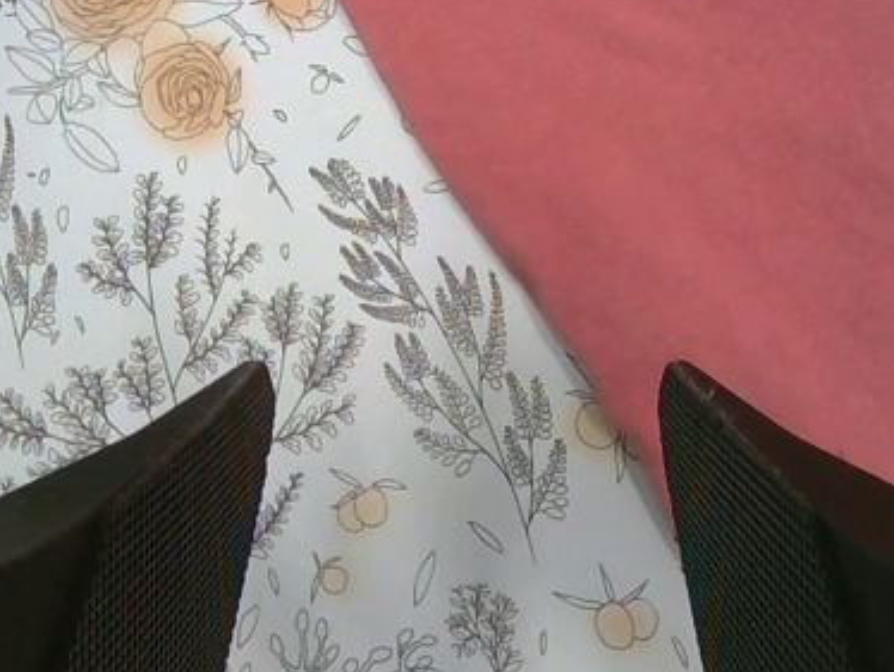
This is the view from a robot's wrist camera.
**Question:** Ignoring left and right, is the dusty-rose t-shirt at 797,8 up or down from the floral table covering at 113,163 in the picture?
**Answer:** up

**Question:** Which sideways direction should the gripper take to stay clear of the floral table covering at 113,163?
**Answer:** right

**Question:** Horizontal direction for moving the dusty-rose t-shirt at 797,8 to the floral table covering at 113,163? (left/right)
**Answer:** left

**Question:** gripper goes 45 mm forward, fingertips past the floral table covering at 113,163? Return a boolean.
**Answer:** false

